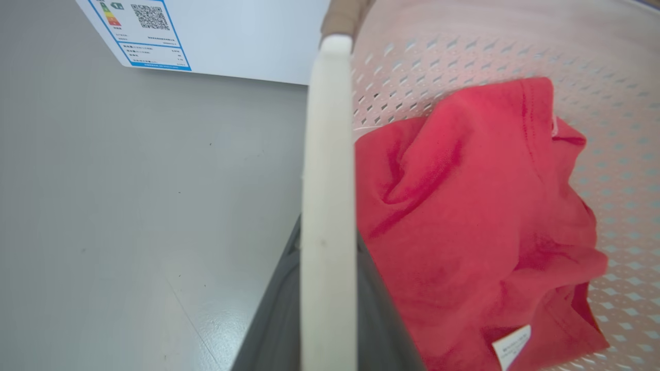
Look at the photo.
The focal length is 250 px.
distance from camera to the spot at [384, 213]? Tell me briefly.
Answer: 14.3cm from the camera.
For this image, determine the depth of the spot at [417, 179]. Answer in a sentence.
Answer: I'd estimate 14.8cm.
Tell me how far into the scene the spot at [534, 249] sits, measured from the camera. Tell me briefly.
Answer: Close to 15.7cm.
Distance, the spot at [415, 165] to the spot at [534, 249]? Tell me briefly.
Answer: Close to 9.9cm.
